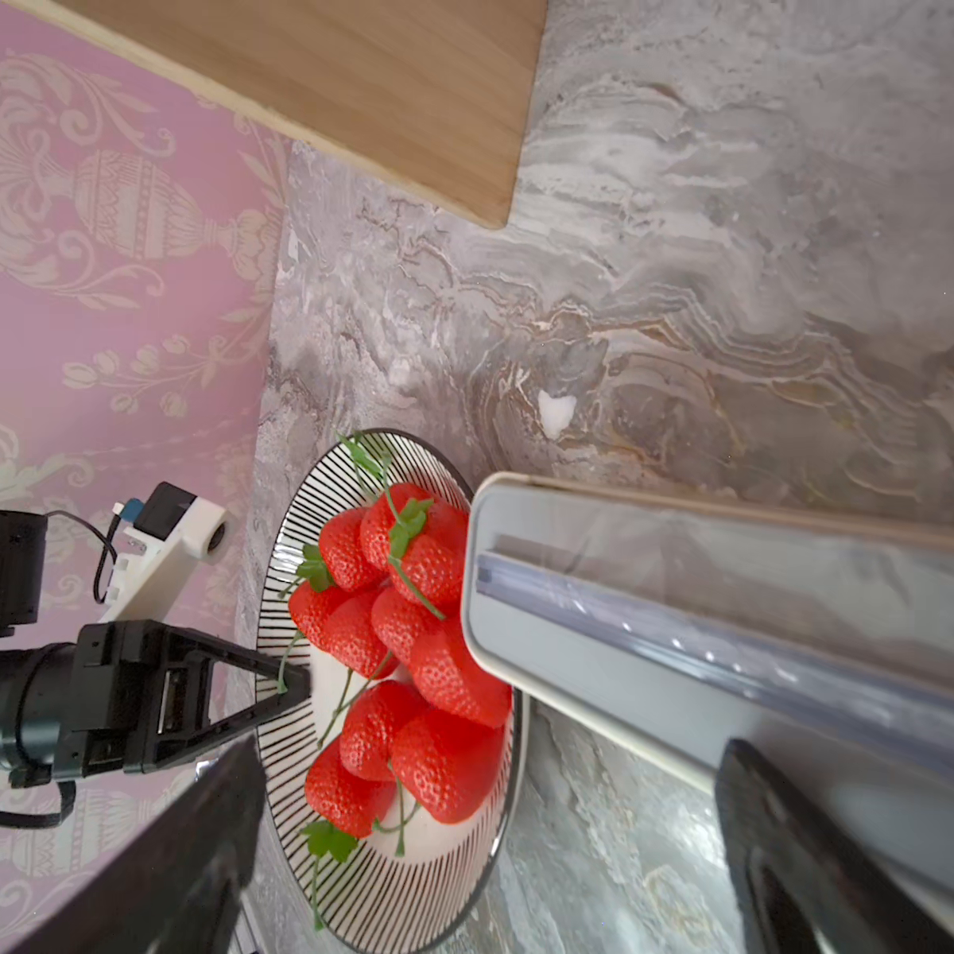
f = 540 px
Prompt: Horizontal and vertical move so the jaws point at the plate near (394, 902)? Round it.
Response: 4cm left, 16cm down.

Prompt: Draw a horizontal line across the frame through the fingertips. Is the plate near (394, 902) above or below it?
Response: Below.

